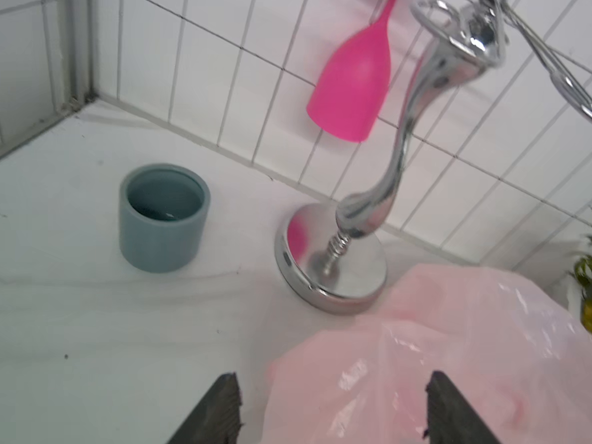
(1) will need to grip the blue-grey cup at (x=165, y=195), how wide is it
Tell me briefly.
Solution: Edge to edge, the blue-grey cup at (x=165, y=195) spans 7.2 centimetres.
